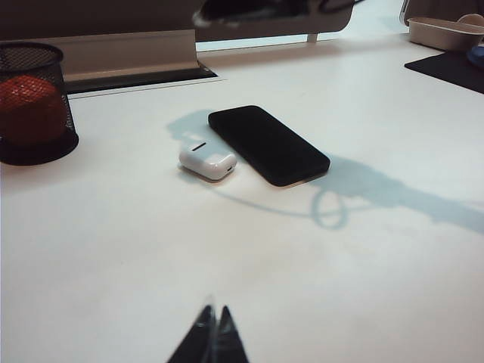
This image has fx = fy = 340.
- lateral gap to the phone seen at (276, 151): Right: 38 mm.
- distance camera to the phone seen at (276, 151): 386 mm.
